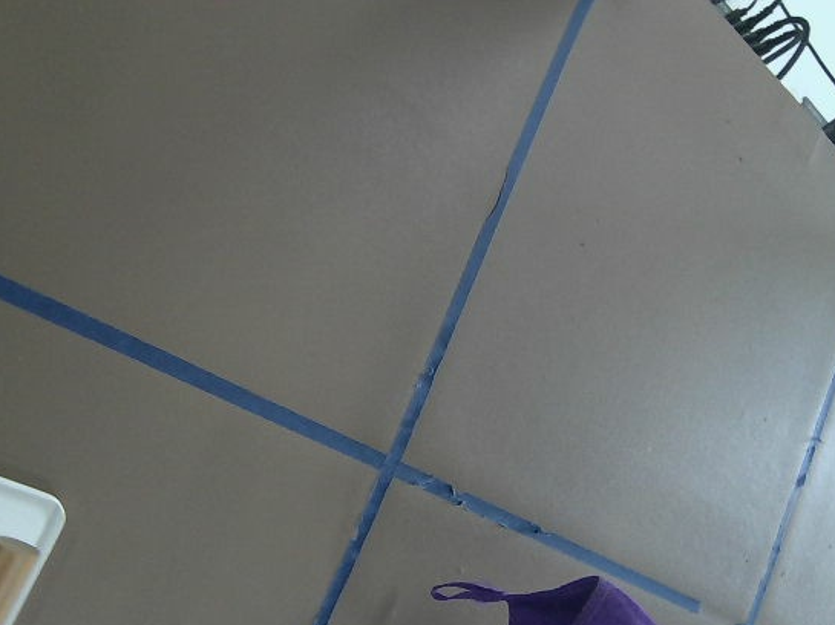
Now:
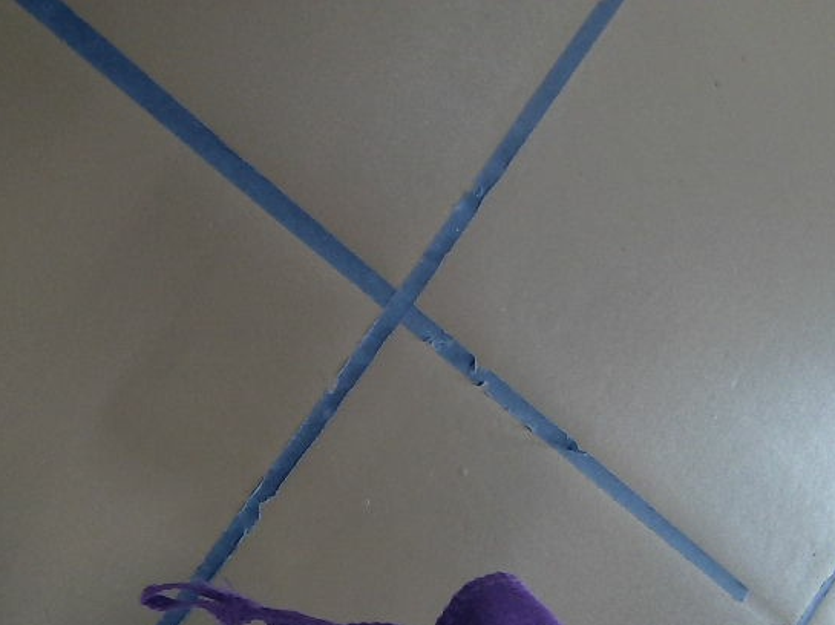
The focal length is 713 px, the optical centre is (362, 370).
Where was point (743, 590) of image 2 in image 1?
[697, 604]
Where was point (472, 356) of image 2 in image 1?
[450, 485]
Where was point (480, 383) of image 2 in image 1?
[460, 503]
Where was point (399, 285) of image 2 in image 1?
[388, 451]
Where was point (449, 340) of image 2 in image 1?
[431, 479]
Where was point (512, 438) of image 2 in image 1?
[491, 536]
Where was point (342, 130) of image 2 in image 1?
[328, 359]
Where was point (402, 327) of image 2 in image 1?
[395, 479]
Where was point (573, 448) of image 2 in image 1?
[538, 531]
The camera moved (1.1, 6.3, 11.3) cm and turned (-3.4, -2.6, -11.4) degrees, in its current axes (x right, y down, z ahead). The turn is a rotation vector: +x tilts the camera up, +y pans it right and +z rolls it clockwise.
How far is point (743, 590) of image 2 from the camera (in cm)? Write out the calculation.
Same point in image 1: (697, 604)
Lens distortion: small
Corrected for the turn = (697, 604) rotated by (3.4, 2.6, 11.4) degrees = (681, 627)
Disparity in x = 681 - 743 = -62 px
Pixels from centre = 681 - 362 = 319 px
Depth = (focal length * move right - pixels from centre * move ahead) / disparity = (713 * 1.1 - 319 * 11.3) / (-62) = (784.3 - 3604.7) / (-62) = -2820.4 / (-62) = 45.5 cm
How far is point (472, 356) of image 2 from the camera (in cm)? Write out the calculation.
Same point in image 1: (450, 485)
Lens distortion: small
Corrected for the turn = (450, 485) rotated by (3.4, 2.6, 11.4) degrees = (462, 461)
Disparity in y = 461 - 356 = 105 px
Pixels from centre = 461 - 370 = 91 px
Depth = (focal length * move down - pixels from centre * move ahead) / disparity = (713 * 6.3 - 91 * 11.3) / 105 = (4491.9 - 1028.3) / 105 = 3463.6 / 105 = 33.0 cm
